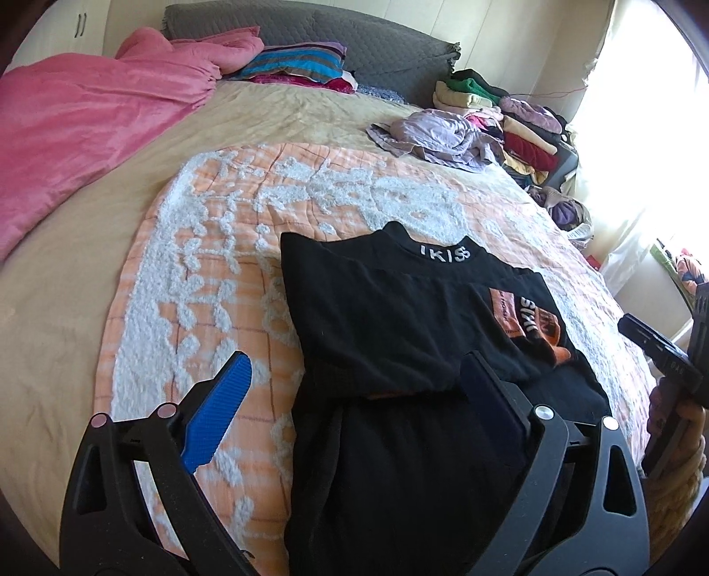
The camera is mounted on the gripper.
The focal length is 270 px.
**Depth ordering question: the point at (178,163) in front of the point at (357,355) relative to the camera?
a. Yes
b. No**
b

**Let me know the depth of the point at (548,272).
a. 65.7 centimeters
b. 43.8 centimeters
c. 29.3 centimeters**
b

**Depth ordering question: the point at (220,189) in front of the point at (201,215) relative to the camera?
a. No
b. Yes**
a

**Give an estimate of the distance between the point at (357,355) and the point at (548,272).
a. 45.9 centimeters
b. 88.2 centimeters
c. 325.5 centimeters
d. 169.5 centimeters**
a

**Farther one, the point at (457,500) or the point at (515,289)?
a. the point at (457,500)
b. the point at (515,289)**
b

**Measure the straight-line distance from the point at (178,163) to the point at (201,215).
a. 20.5 centimeters
b. 58.4 centimeters
c. 34.6 centimeters**
a

